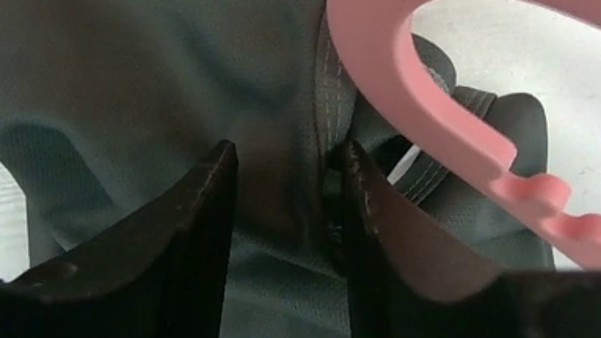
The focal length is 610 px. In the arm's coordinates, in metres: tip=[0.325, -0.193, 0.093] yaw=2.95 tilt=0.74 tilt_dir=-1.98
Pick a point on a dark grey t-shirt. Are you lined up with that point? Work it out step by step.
Dark grey t-shirt: pixel (102, 18)
Going straight down, the gripper lands at: (274, 172)
Gap right in the picture ~ -0.044 m
Gap up in the picture ~ 0.039 m
Picture right, in the arm's axes = (cos(yaw), sin(yaw)) = (cos(2.95), sin(2.95)) = (-0.982, 0.190)
Picture up, in the arm's axes = (-sin(yaw), cos(yaw)) = (-0.190, -0.982)
Move = gap right * picture right + gap up * picture up = -0.044 * (-0.982, 0.190) + 0.039 * (-0.190, -0.982) = (0.036, -0.047) m
New position = tip + move = (0.325, -0.193) + (0.036, -0.047) = (0.361, -0.240) m
Length of the move = sqrt(0.036**2 + (-0.047)**2) = 0.059 m
Lined up (within 0.02 m)? 0.059 >= 0.02, so no
